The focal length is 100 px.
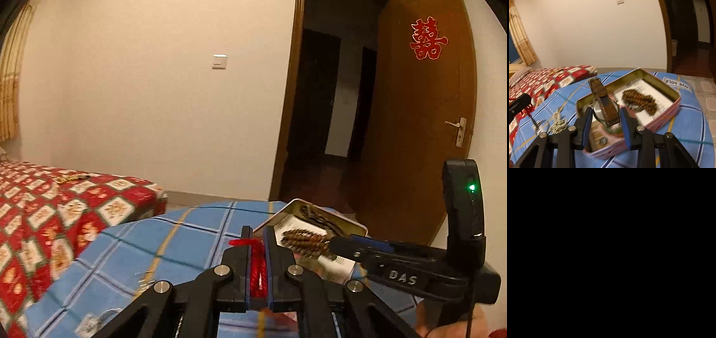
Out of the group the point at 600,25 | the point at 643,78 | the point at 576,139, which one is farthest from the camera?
the point at 600,25

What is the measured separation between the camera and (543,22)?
1444mm

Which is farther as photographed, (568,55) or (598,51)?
(568,55)

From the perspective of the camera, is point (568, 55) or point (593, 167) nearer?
point (593, 167)

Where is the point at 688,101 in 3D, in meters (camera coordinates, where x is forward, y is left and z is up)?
(0.182, -0.182, -0.039)

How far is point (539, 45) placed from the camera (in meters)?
1.723

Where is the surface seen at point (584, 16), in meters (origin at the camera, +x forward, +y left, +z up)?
(1.150, 0.380, 0.977)

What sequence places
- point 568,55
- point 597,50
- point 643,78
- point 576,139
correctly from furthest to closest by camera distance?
point 568,55 → point 597,50 → point 643,78 → point 576,139

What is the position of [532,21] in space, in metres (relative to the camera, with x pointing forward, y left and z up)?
(1.350, 1.786, 1.467)

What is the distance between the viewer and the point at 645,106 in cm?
19.7

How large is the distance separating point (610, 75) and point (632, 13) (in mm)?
999

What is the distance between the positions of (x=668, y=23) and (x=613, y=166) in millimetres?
1240

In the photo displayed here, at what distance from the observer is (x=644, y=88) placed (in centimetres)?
26.1

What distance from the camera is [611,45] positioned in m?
1.314

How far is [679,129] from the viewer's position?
14.3 centimetres

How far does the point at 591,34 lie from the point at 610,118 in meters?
1.464

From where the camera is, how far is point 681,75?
3.772 ft

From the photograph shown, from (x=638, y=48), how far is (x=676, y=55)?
3.391 ft

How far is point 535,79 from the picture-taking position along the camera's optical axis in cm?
77.9

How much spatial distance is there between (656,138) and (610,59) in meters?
1.490

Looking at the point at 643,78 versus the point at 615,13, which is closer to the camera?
the point at 643,78

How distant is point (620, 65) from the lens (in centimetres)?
148.7

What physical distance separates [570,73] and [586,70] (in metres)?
0.100
